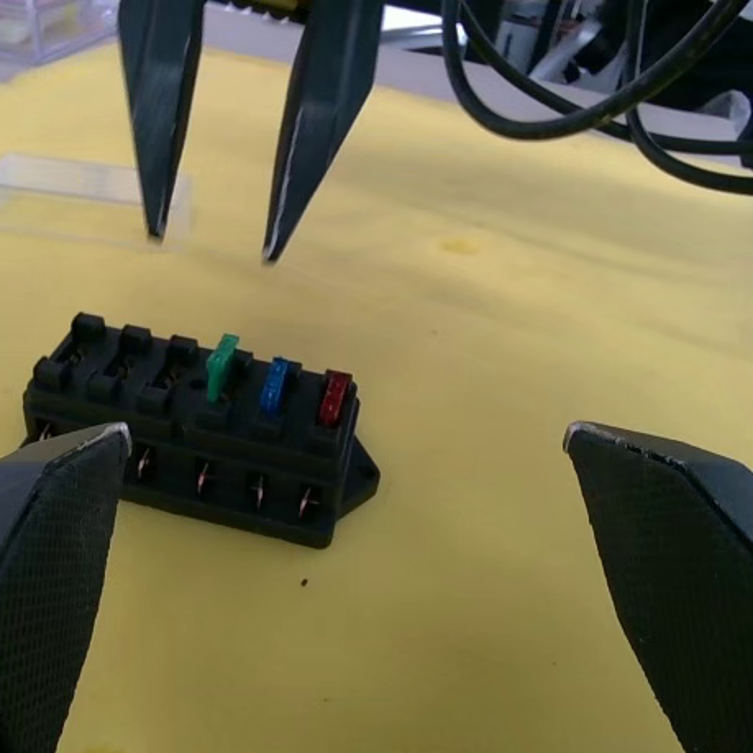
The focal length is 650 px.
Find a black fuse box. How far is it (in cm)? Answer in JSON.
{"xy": [256, 451], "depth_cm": 17.3}
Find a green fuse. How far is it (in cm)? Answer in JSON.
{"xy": [219, 361], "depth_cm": 17.9}
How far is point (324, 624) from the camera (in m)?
0.162
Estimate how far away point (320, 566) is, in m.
0.176
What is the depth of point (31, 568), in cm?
6.7
